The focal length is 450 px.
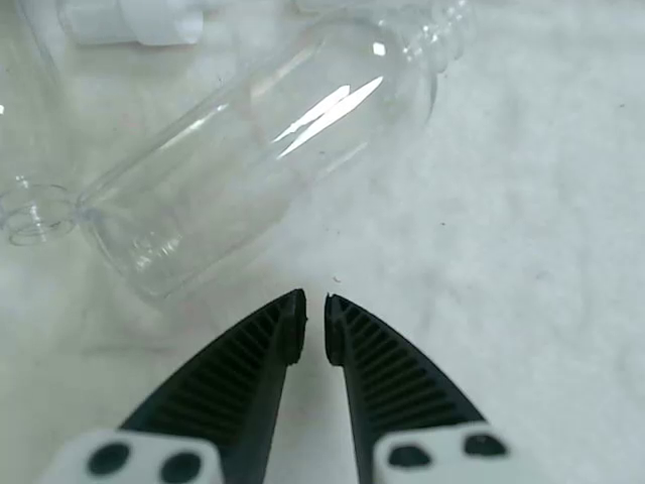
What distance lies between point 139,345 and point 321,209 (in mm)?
92

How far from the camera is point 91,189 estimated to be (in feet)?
0.615

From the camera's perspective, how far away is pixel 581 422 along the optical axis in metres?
0.178

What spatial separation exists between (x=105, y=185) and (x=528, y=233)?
17.5 cm

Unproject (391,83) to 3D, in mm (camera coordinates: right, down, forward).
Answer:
(25, -66, 190)

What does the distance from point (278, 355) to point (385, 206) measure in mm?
96

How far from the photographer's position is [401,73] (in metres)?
0.190

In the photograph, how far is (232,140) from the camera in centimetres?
18.6

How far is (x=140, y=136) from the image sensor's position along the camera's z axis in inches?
7.53

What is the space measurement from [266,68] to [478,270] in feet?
0.401

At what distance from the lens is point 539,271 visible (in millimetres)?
186

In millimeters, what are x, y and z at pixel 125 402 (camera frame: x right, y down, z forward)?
(-80, 63, 178)

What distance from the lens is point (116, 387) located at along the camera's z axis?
0.180 m

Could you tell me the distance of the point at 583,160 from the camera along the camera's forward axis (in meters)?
0.190

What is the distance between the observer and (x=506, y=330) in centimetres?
18.3

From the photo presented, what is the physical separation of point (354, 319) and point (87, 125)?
0.145m

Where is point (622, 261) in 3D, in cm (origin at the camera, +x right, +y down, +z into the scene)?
(11.8, 0.8, 18.5)

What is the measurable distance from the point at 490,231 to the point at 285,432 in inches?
4.55
